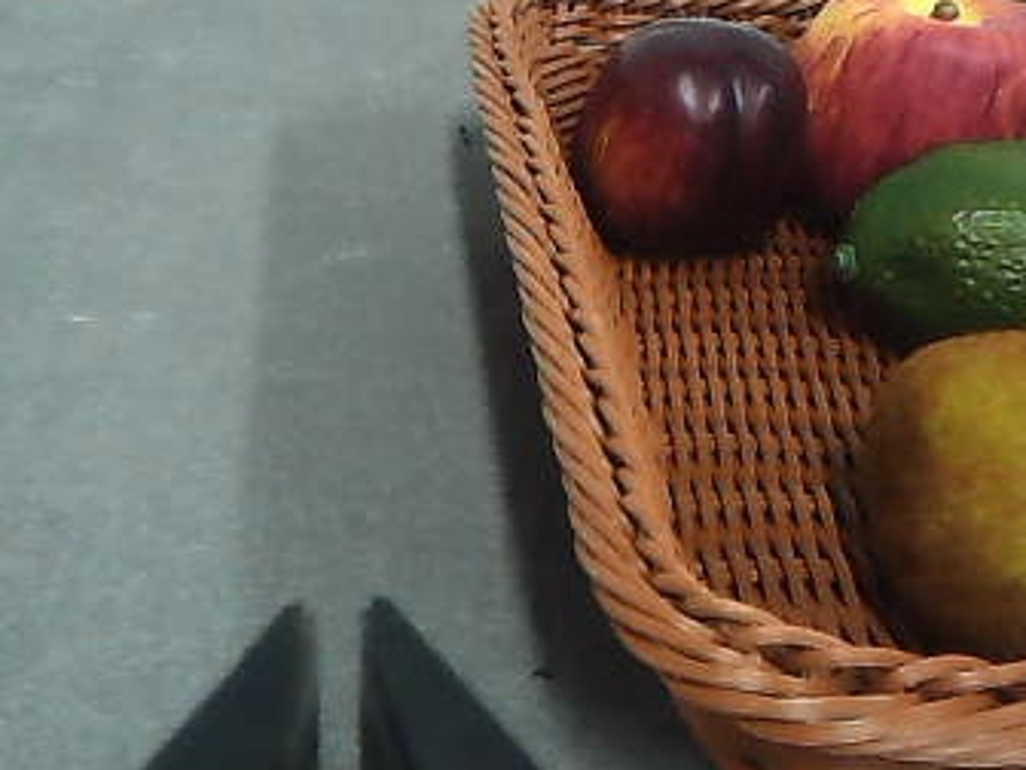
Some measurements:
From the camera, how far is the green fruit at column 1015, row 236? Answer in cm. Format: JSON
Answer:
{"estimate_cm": 32.6}
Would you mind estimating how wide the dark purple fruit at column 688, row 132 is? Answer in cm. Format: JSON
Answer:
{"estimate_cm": 6.1}
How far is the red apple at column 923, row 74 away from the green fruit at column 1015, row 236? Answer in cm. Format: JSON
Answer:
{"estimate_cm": 5.9}
